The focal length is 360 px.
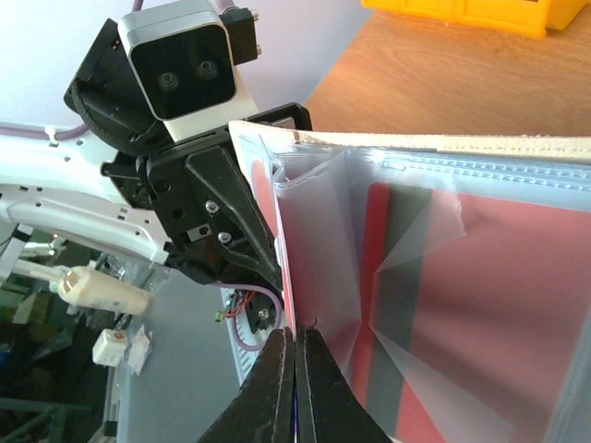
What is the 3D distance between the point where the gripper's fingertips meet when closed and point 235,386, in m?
0.451

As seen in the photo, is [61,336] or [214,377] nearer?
[214,377]

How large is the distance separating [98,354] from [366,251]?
892 millimetres

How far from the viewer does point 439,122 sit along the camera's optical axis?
41.4cm

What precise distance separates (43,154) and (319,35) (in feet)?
1.834

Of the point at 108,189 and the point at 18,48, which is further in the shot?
the point at 18,48

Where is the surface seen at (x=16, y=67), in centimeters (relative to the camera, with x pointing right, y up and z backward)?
(-44.2, 24.1, -57.3)

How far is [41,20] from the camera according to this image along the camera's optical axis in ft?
1.803

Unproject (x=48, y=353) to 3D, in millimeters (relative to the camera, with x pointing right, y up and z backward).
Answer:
(-3159, -1747, -4641)

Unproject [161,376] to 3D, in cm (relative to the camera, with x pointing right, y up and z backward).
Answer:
(-24.5, -29.2, -67.0)

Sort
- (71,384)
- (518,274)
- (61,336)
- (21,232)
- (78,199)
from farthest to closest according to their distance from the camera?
(61,336), (71,384), (21,232), (78,199), (518,274)

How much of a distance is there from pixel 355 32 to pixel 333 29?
4.7 centimetres

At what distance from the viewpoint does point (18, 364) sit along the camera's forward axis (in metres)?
4.407

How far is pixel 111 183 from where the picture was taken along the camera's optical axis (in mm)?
312

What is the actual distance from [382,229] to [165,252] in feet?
1.280

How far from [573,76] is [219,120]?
32.0 cm

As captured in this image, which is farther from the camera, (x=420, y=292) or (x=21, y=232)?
(x=21, y=232)

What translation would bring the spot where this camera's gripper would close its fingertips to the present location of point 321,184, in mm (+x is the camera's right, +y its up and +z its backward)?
(7, 43, -5)

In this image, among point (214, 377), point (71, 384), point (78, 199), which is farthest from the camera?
point (71, 384)

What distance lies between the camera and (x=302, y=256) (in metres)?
0.103

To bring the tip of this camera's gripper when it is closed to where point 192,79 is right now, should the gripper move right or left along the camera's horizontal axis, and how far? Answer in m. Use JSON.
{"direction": "left", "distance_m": 0.046}

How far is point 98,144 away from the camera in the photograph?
316mm

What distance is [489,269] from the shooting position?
0.095 meters

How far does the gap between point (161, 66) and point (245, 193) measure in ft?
0.209

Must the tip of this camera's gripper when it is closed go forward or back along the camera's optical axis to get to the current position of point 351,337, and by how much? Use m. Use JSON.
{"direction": "forward", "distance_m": 0.032}

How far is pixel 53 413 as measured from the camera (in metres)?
3.162

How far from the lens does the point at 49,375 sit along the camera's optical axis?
4569mm
